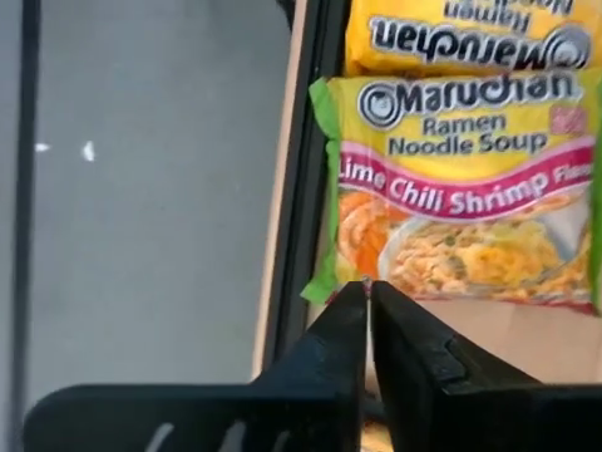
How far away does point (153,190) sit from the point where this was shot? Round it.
The image puts point (153,190) at a depth of 1.2 m.
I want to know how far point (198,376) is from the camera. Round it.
Looking through the camera, point (198,376) is about 1.3 m away.
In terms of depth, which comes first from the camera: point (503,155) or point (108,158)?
In the depth comparison of point (503,155) and point (108,158), the closer one is point (503,155).
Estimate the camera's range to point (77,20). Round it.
Point (77,20) is at a depth of 1.3 m.
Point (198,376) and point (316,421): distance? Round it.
Between point (198,376) and point (316,421), the distance is 1.3 m.
